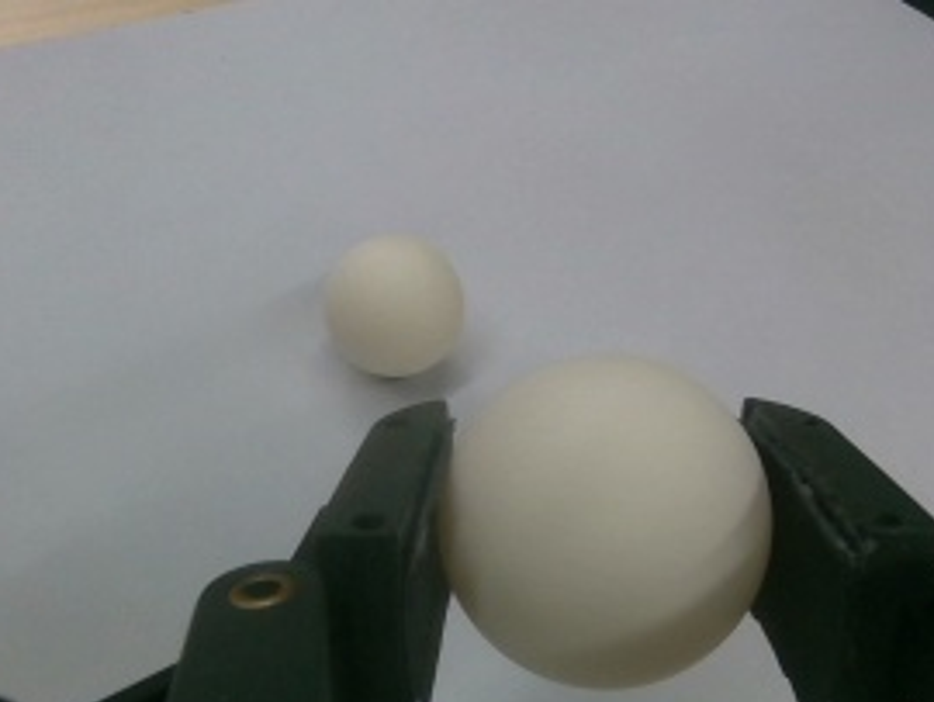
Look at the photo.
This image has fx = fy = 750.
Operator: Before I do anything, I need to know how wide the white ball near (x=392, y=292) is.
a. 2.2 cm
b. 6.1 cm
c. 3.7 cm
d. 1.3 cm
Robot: c
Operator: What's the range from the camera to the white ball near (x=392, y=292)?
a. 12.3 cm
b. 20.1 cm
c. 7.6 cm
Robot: b
